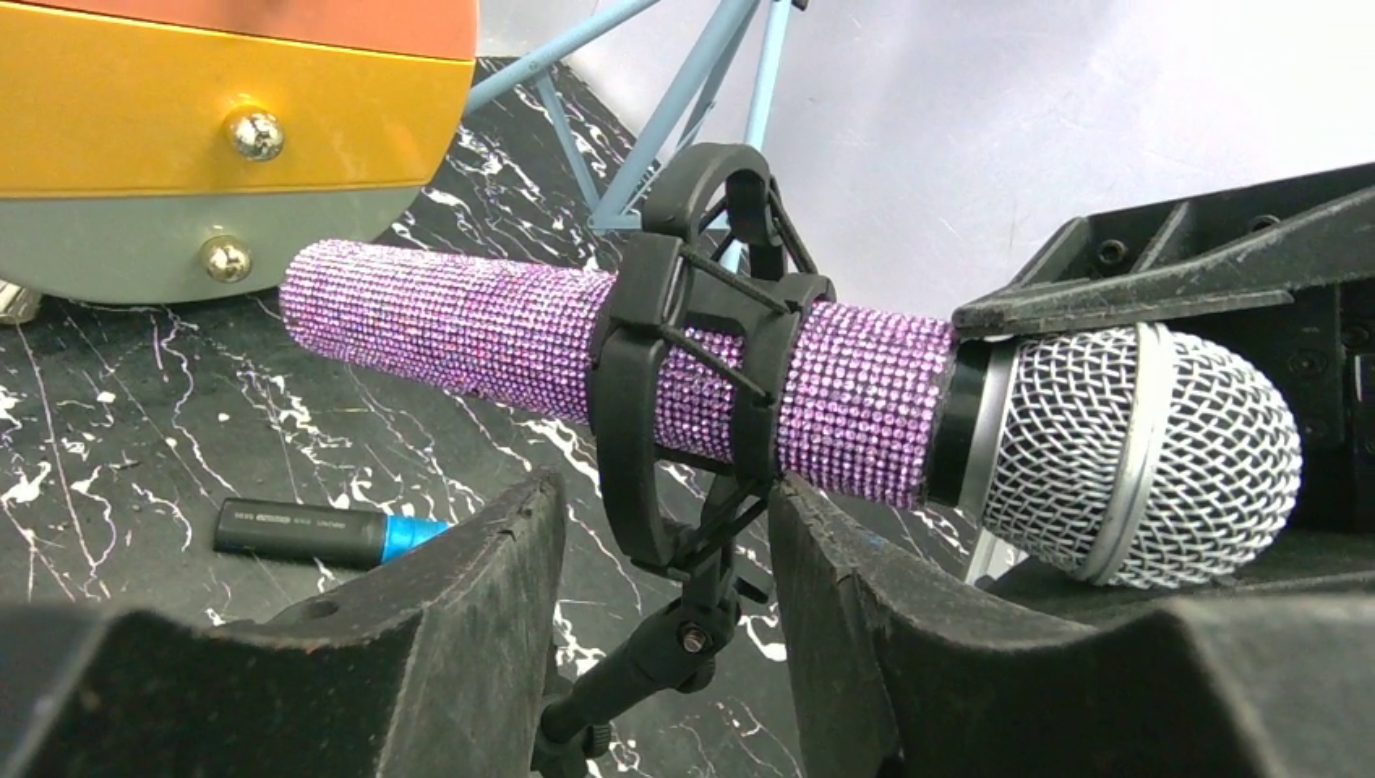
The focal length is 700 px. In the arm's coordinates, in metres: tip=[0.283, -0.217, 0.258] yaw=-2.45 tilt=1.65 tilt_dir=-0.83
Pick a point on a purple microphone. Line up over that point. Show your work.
Purple microphone: pixel (1114, 433)
Spot straight below the gripper: (663, 479)
Offset right in the image ≈ 0.045 m
Offset up in the image ≈ -0.018 m, ignoring height (the point only appears above the landing spot because of the viewpoint)
Image right, in the arm's axes = (cos(yaw), sin(yaw)) = (cos(-2.45), sin(-2.45)) = (-0.770, -0.638)
Image up, in the arm's axes = (-sin(yaw), cos(yaw)) = (0.638, -0.770)
Move = offset right * image right + offset up * image up = 0.045 * (-0.770, -0.638) + (-0.018) * (0.638, -0.770) = (-0.046, -0.015) m
Goal = tip + move = (0.283, -0.217) + (-0.046, -0.015) = (0.237, -0.232) m
Length of the move = sqrt((-0.046)^2 + (-0.015)^2) = 0.048 m
Already lined up (within 0.02 m)? 0.048 >= 0.02, so no
